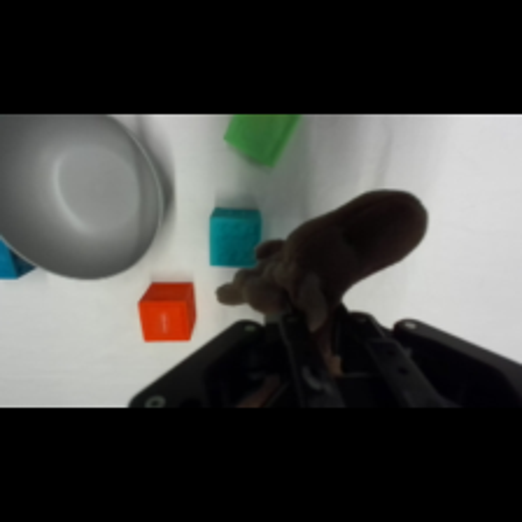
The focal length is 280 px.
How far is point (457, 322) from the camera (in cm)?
40.6
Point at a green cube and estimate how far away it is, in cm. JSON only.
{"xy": [264, 138], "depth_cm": 26.7}
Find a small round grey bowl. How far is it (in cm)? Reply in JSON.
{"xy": [80, 199], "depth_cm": 32.8}
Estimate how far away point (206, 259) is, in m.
0.36
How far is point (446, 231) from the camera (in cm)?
35.6
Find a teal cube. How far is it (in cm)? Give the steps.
Position in the image: (234, 234)
Edge pixels: (210, 237), (259, 237)
Size in the image = 259 - 210 = 49 px
Physical size: about 5.2 cm
Distance from the camera = focal length * physical size / size in the image = 280 * 5.2 / 49 = 29.7 cm
